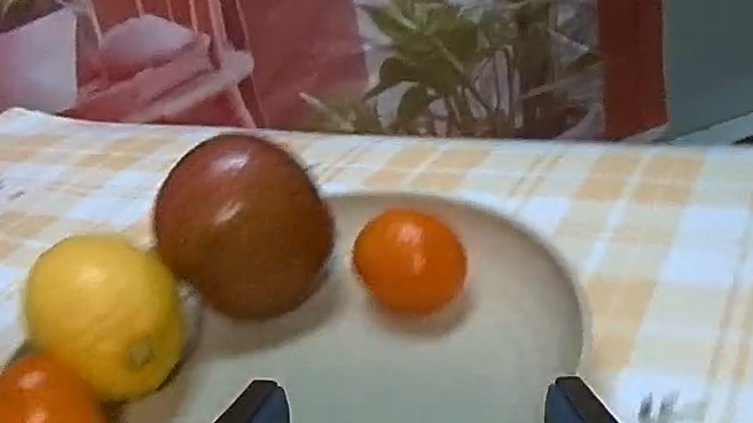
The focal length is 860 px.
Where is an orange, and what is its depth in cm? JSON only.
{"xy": [408, 256], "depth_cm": 28.0}
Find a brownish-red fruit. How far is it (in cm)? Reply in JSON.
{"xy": [242, 225], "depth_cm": 27.9}
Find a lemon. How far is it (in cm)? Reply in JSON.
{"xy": [102, 307], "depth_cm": 25.1}
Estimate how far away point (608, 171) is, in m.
0.372
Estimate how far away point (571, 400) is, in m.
0.121
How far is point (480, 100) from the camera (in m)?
0.905
